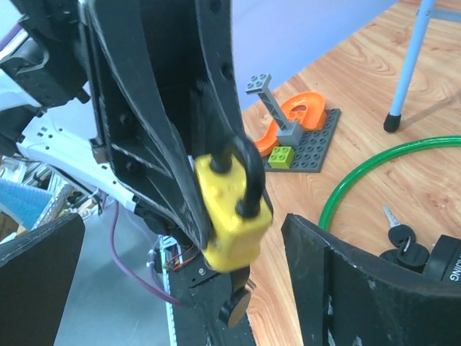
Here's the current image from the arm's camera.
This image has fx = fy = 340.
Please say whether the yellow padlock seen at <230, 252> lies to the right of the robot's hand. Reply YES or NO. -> YES.
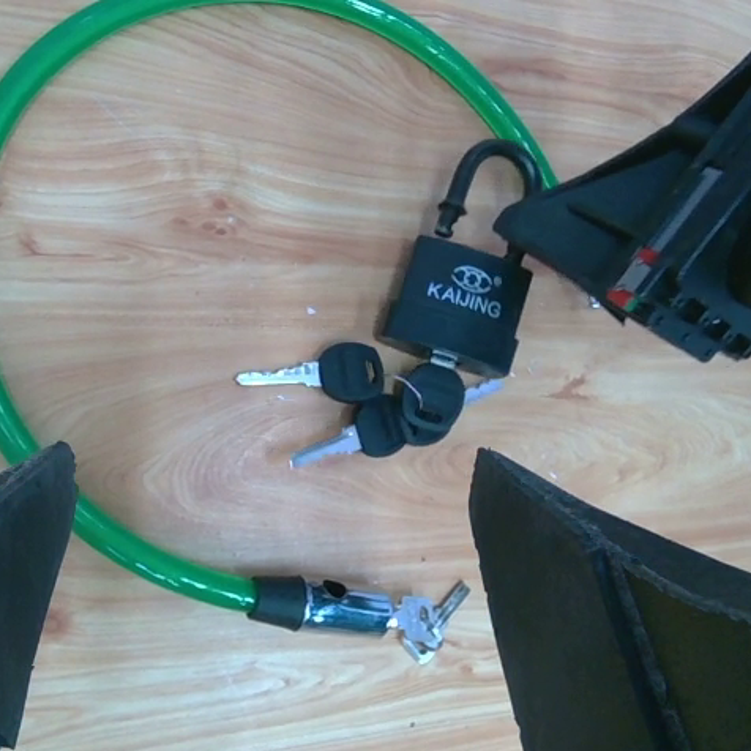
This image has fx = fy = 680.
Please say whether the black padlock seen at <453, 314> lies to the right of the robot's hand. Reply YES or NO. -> YES.
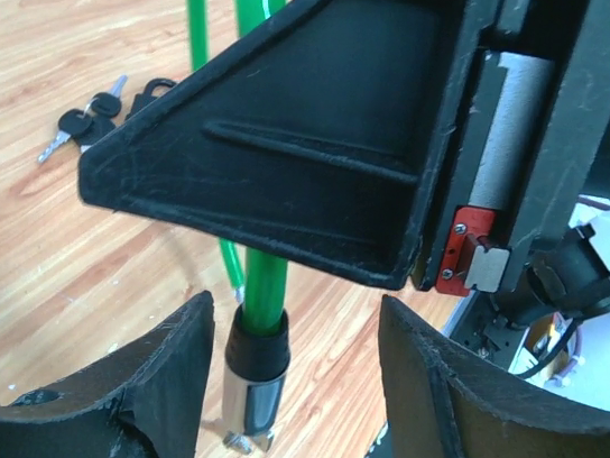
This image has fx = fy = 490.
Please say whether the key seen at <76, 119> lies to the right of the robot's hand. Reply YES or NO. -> NO.
